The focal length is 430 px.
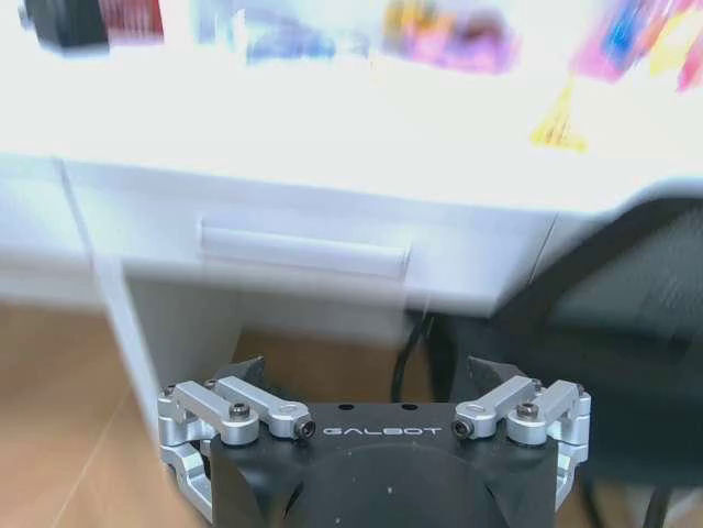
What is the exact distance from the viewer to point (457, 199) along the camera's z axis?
388 mm

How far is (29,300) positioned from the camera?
1.247 m
